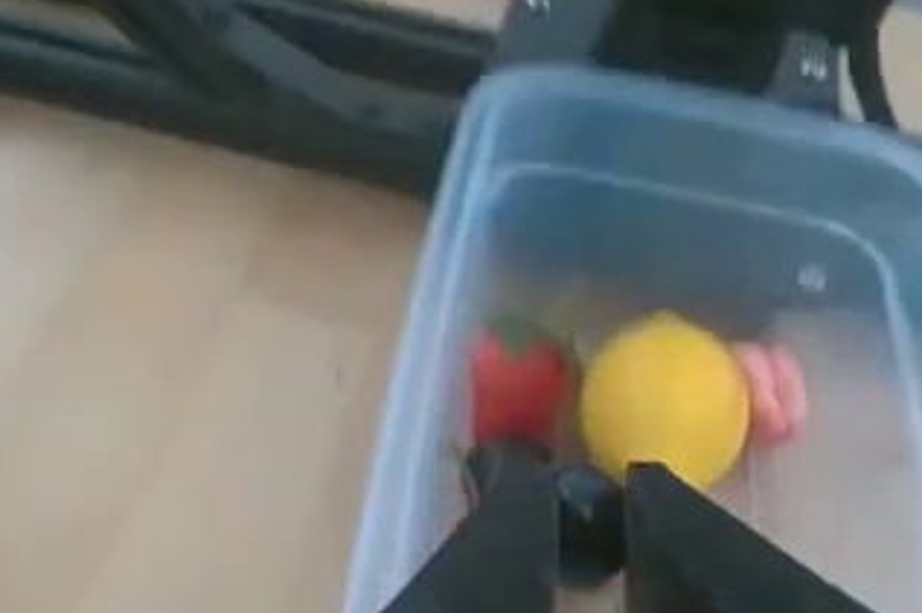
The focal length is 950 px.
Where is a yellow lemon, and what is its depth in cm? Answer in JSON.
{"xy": [664, 411], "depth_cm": 23.3}
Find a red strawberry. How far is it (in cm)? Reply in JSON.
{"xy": [516, 355], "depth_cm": 25.0}
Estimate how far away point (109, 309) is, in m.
0.276
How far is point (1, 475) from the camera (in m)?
0.242
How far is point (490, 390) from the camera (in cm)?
24.8
